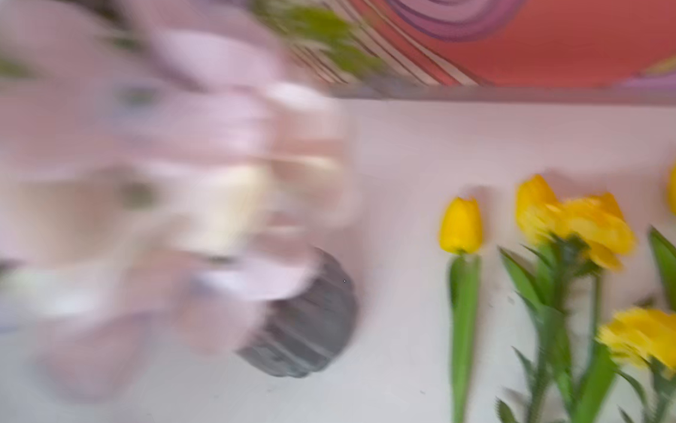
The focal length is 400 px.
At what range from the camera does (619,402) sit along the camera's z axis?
24.5 cm

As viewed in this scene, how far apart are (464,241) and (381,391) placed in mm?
131

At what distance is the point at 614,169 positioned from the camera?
0.320 metres

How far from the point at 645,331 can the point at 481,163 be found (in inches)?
7.86

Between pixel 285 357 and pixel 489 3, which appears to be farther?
pixel 489 3

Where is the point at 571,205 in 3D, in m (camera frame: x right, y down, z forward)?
(0.154, -0.003, 0.249)

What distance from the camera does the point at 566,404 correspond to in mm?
254

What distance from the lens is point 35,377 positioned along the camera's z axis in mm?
464

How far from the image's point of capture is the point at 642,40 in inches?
13.00

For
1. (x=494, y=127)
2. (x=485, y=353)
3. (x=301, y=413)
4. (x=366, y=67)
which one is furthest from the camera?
(x=366, y=67)

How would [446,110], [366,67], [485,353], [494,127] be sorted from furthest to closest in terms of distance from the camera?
[366,67] > [446,110] > [494,127] > [485,353]

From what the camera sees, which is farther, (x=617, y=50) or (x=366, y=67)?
(x=366, y=67)

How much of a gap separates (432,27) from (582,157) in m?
0.186

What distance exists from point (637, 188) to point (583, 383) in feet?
0.519

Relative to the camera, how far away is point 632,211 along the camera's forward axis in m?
0.299

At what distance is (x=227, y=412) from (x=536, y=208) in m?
0.302

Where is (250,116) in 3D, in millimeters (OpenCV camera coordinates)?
(-22, -22, 108)

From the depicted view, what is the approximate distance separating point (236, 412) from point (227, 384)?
0.026 meters

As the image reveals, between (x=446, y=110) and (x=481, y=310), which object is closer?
(x=481, y=310)

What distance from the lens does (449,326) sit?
0.314m

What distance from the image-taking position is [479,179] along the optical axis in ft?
1.201

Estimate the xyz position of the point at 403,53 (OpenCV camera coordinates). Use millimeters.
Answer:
(73, -158, 444)

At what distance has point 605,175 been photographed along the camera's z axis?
1.052 ft
